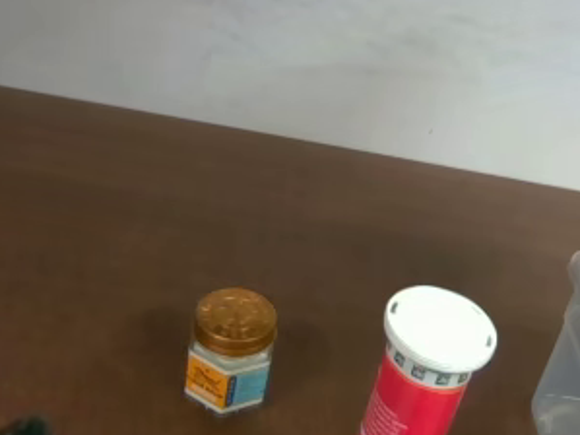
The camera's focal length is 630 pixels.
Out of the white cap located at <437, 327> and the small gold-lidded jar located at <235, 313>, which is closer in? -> The white cap.
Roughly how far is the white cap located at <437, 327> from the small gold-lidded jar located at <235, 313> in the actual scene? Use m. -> 0.147 m.
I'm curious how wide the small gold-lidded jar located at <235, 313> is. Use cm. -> 3.9 cm.
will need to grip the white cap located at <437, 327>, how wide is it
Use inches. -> 1.3 in.
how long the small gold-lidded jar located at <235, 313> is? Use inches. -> 2.4 in.
